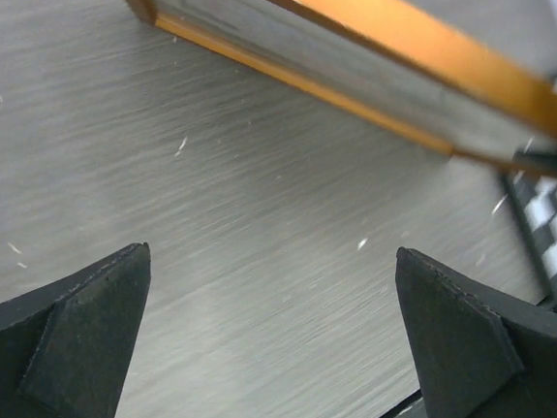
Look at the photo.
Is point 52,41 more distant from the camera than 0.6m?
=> no
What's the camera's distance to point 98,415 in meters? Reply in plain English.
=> As far as I can tell, point 98,415 is 0.108m from the camera.
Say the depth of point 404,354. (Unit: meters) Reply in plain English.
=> Looking through the camera, point 404,354 is about 0.515m away.
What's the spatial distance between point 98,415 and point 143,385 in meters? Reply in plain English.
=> The direct distance between point 98,415 and point 143,385 works out to 0.337m.
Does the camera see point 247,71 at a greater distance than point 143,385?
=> yes
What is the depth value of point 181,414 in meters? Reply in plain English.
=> The depth of point 181,414 is 0.420m.
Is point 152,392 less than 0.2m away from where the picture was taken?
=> no
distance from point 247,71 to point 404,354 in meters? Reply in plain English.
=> The direct distance between point 247,71 and point 404,354 works out to 0.391m.
